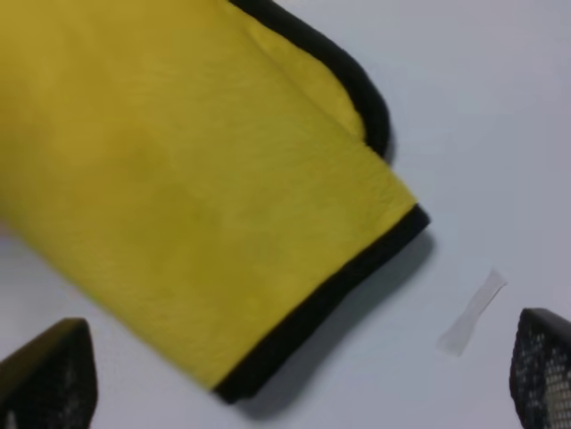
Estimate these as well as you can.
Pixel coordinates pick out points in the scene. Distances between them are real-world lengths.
From the spot at (251, 225) to the spot at (298, 266) it is 2.4cm.
Seen from the camera, the spot at (251, 225) lies at a depth of 20.8cm.
Seen from the camera, the spot at (298, 266) lies at a depth of 20.3cm.
By my estimate, the spot at (110, 387) is 22.3cm from the camera.
From the lens, the spot at (401, 23) is about 24.3cm away.
Looking through the camera, the spot at (296, 387) is about 22.2cm away.
The camera's distance to the spot at (204, 234) comes out to 20.8cm.
Relative to the camera, the spot at (297, 349) sits at a depth of 22.4cm.
